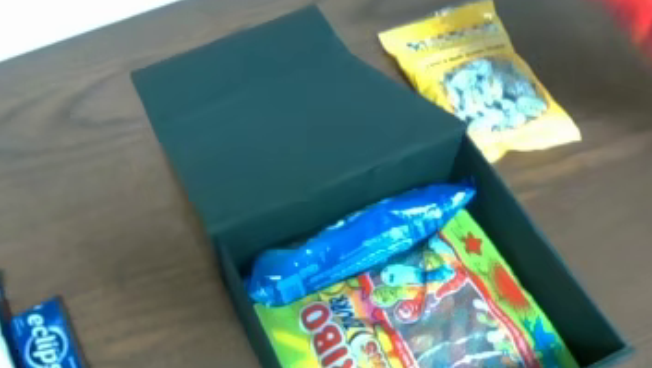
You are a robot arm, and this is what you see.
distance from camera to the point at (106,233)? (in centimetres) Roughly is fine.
48 centimetres from the camera.
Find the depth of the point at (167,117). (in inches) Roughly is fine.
Around 21 inches.
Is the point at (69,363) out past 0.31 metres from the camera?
yes
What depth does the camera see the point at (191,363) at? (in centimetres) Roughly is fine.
Around 43 centimetres.
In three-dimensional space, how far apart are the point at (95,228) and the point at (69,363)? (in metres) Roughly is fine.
Roughly 0.12 metres.
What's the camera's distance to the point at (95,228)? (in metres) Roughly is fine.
Maybe 0.48 metres.
